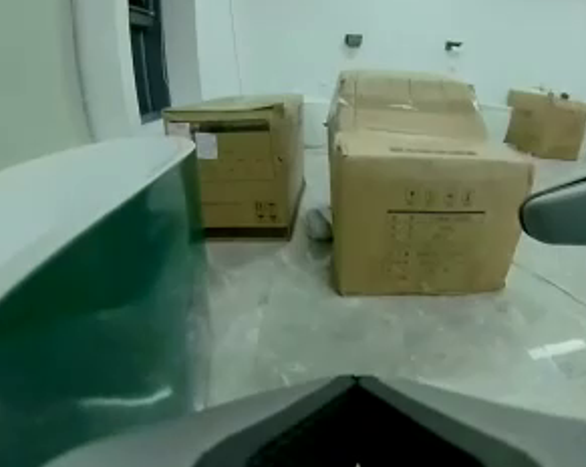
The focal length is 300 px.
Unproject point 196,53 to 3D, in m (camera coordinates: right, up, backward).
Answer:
(-0.618, 1.085, -1.710)

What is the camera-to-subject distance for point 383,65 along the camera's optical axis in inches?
110.99

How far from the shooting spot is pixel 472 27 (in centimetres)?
247.7

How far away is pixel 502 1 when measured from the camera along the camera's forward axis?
7.452 feet

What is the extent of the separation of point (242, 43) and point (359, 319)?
265.4 centimetres

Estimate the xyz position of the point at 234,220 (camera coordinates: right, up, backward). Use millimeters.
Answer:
(-233, 52, -1226)

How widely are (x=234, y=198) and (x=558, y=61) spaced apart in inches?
155.20

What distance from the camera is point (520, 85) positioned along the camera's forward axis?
2667 mm

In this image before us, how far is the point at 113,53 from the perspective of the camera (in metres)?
1.02

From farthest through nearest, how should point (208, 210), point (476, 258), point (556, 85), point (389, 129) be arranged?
point (556, 85) > point (208, 210) > point (389, 129) > point (476, 258)

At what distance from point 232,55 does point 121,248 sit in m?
2.49

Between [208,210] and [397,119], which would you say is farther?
[208,210]

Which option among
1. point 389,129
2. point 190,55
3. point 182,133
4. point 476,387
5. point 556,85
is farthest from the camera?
point 556,85

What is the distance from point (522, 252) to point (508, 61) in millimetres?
2884

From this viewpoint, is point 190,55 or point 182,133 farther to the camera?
point 190,55

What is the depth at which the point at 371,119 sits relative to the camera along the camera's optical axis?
0.98 m

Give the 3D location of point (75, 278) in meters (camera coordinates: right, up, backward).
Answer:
(-0.147, -0.030, -0.190)

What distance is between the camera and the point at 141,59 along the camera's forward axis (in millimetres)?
1701

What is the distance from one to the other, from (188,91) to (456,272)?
1.83m

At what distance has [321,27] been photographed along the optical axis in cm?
270.0

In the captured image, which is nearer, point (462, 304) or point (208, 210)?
point (462, 304)

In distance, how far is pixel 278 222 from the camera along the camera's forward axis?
47.66 inches

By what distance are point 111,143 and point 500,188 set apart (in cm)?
101.8
